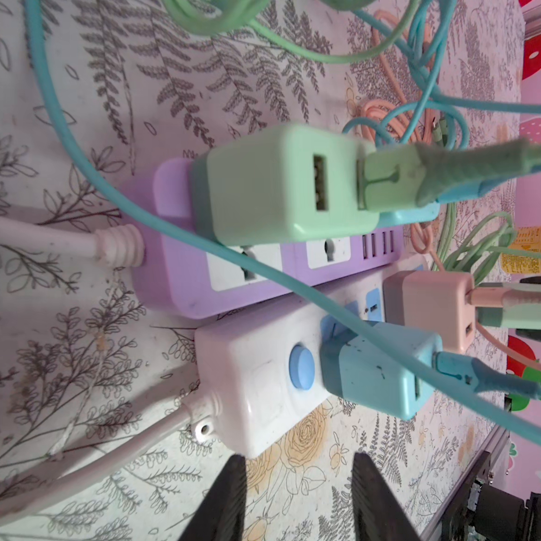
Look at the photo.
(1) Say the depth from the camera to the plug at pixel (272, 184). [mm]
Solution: 73mm.
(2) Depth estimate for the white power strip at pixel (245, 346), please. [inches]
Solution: 4.8in.
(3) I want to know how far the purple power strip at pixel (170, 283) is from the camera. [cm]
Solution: 9.7cm.
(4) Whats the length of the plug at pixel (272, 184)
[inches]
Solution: 2.0in.
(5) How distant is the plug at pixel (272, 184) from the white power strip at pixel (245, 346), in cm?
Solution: 6.7cm.
